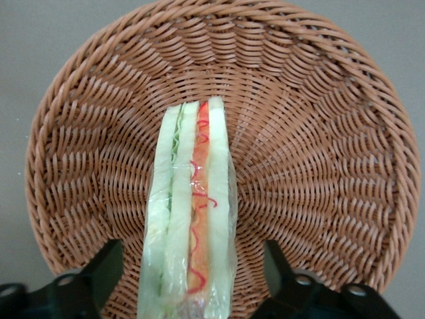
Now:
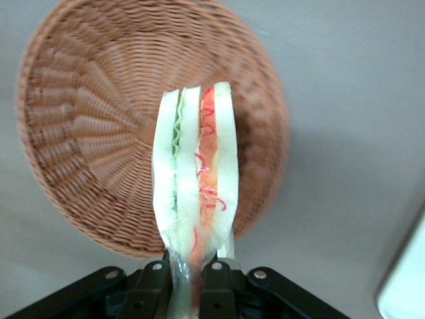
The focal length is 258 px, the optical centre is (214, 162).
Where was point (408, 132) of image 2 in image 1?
out of view
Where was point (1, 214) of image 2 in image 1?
out of view
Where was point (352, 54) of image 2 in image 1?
out of view
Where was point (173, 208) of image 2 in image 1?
moved
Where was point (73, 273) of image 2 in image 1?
out of view
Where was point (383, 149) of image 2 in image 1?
out of view
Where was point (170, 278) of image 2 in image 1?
on the gripper
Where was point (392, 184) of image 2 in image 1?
out of view
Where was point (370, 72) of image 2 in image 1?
out of view
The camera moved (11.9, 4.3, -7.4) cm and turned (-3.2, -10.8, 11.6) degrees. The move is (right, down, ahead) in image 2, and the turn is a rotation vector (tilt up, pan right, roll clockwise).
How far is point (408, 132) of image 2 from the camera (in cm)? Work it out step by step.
Same point in image 1: out of view, so can't triangulate
Estimated depth ≈ 26.9 cm
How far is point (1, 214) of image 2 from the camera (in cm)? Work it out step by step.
Same point in image 1: out of view, so can't triangulate
Estimated depth ≈ 40.0 cm
